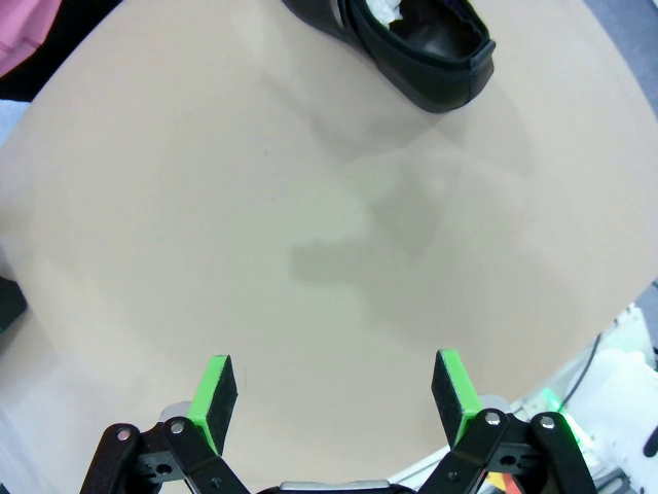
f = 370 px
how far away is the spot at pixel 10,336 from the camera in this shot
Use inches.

14.4 in

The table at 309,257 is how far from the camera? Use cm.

32.3 cm

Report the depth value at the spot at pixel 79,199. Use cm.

33.1 cm

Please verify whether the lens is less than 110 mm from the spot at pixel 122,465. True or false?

true

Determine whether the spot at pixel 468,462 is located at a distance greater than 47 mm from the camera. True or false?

true

